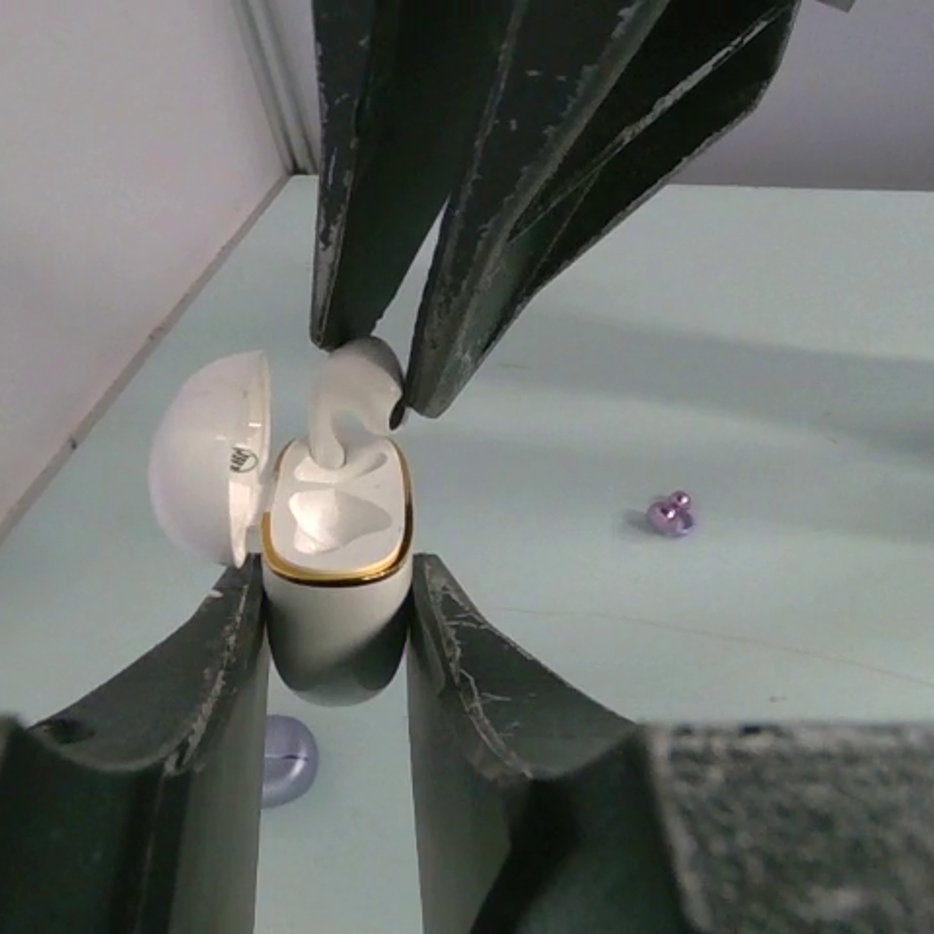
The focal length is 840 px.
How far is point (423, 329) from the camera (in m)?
0.13
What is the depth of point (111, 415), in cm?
69.0
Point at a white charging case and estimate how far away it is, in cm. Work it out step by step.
Position in the image: (323, 520)
Edges: (192, 376), (403, 642)
Apparent span = √((403 - 192)² + (642 - 376)²) = 340 px
Physical span ≈ 5.4 cm
Distance = focal length · physical span / apparent span = 840 · 5.4 / 340 = 13.3 cm
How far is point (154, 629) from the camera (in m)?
0.54
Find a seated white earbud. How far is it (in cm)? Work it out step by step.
Position in the image: (359, 380)
Edges: (308, 403), (401, 403)
Apparent span = 401 - 308 = 93 px
Physical span ≈ 1.5 cm
Distance = focal length · physical span / apparent span = 840 · 1.5 / 93 = 13.5 cm
